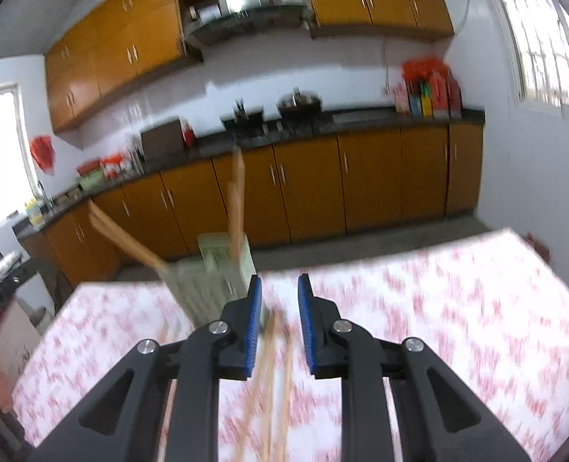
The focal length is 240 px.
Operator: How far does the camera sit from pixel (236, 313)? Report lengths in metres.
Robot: 0.094 m
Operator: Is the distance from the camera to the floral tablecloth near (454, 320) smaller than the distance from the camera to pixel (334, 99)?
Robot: yes
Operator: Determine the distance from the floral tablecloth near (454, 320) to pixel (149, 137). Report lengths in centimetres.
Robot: 223.7 cm
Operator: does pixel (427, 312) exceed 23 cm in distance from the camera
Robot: yes
